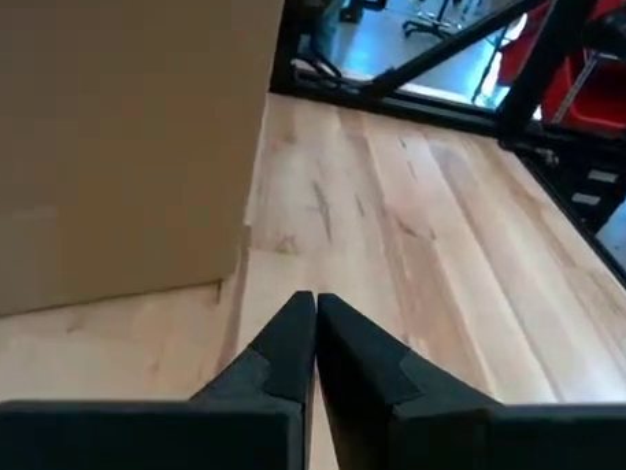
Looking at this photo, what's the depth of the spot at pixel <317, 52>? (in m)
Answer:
Somewhere near 0.615 m.
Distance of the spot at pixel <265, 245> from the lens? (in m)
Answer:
The camera is 0.359 m from the spot at pixel <265, 245>.
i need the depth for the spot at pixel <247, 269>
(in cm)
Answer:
Its depth is about 33.1 cm.
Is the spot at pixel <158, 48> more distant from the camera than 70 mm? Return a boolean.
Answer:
true
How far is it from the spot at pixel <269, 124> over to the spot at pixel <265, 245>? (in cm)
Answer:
Around 23.6 cm, point to point.
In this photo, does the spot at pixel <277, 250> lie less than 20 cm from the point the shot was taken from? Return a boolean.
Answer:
false
